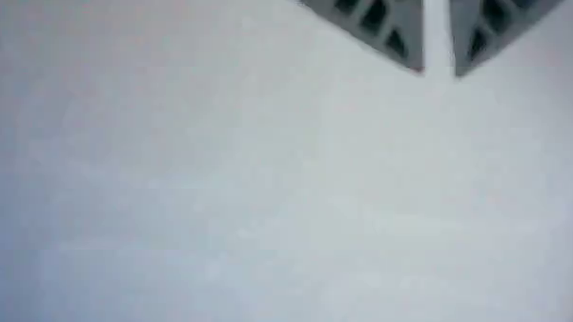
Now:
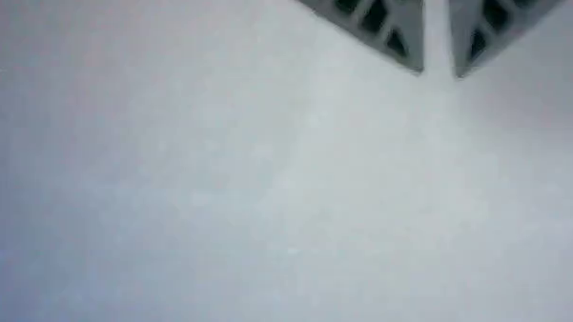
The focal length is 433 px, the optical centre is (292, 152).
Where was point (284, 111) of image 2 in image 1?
[295, 270]
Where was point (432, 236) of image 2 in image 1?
out of view
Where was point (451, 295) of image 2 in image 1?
out of view
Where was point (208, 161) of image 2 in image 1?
[221, 315]
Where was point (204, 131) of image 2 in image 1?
[221, 285]
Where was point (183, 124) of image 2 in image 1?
[202, 277]
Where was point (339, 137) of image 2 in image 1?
[345, 299]
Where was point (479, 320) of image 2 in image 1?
out of view
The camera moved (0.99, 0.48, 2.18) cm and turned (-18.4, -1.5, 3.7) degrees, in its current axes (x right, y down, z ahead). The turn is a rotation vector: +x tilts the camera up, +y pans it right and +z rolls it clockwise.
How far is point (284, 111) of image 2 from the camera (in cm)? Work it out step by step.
Match in image 1: (295, 270)
Lens distortion: small
Without the rotation = (295, 270) rotated by (18.4, 1.5, -3.7) degrees = (309, 127)
Parallax in x = 309 − 284 = 25 px
Pixels from centre = 309 − 292 = 17 px
Depth = (focal length × move right − pixels from centre × move ahead) ÷ parallax = (433 × 0.99 − 17 × 2.18) ÷ 25 = (428.67 − 37.06) ÷ 25 = 391.61 ÷ 25 = 15.7 cm
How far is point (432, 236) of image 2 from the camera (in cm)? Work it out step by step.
Match in image 1: out of view, so can't triangulate
Estimated depth ≈ 15.5 cm
